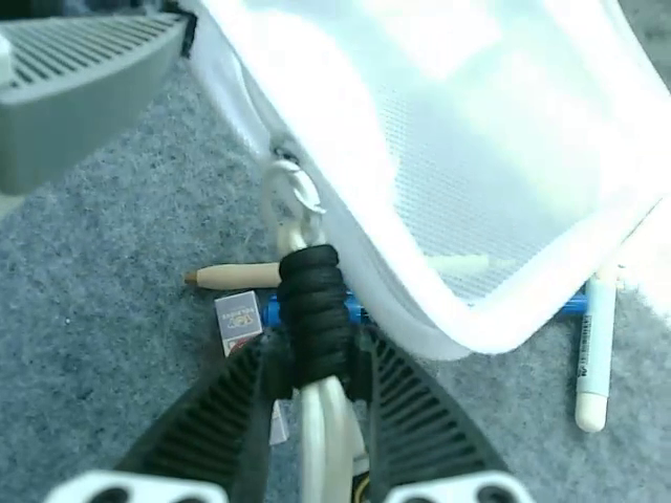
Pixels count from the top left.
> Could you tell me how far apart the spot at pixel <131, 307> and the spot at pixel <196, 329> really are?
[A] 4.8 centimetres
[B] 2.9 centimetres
B
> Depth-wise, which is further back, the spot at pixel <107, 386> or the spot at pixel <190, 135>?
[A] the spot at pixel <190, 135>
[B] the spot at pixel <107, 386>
A
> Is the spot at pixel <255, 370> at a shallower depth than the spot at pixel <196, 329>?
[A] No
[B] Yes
B
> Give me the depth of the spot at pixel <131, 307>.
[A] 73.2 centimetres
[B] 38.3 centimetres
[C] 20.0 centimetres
C
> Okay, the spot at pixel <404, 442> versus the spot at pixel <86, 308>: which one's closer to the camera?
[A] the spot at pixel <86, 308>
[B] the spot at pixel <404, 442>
B
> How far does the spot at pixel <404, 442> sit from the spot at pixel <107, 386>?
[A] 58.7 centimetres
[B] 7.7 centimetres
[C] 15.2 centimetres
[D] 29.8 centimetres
C
